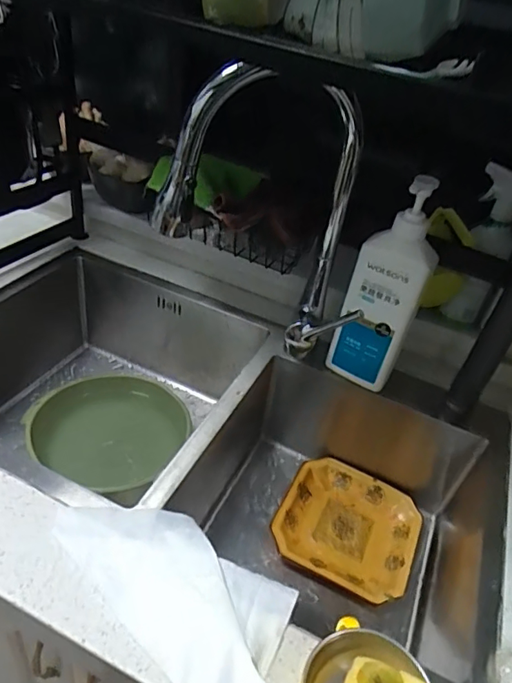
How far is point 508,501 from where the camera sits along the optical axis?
609 mm

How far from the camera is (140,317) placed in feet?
3.019

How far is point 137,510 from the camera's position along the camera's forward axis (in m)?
0.531

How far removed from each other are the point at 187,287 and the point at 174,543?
481 mm

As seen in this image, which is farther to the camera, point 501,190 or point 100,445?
point 100,445

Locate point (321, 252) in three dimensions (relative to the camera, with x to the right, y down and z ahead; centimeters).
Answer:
(8.6, -11.6, 67.2)

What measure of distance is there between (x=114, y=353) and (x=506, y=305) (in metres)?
0.680

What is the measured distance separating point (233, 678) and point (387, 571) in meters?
0.351

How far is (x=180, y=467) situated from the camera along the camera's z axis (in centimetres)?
58.4

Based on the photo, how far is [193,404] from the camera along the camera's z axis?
933mm

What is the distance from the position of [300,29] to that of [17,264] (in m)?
0.566

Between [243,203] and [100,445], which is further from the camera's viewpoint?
[100,445]

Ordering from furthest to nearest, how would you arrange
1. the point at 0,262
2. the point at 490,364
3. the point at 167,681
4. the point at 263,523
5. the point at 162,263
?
1. the point at 162,263
2. the point at 0,262
3. the point at 263,523
4. the point at 490,364
5. the point at 167,681

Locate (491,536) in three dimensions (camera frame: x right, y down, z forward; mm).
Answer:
(266, 221, 582)

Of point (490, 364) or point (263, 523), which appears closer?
point (490, 364)

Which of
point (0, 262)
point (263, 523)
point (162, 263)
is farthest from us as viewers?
point (162, 263)

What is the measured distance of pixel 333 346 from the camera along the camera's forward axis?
0.737 metres

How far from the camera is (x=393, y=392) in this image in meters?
0.747

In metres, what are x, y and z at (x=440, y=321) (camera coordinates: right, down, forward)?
(0.271, -0.030, 0.754)

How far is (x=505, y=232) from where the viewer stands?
2.255 ft

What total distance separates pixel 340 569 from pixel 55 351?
605 millimetres

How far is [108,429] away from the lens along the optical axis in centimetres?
79.8

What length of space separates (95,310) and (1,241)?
193 millimetres
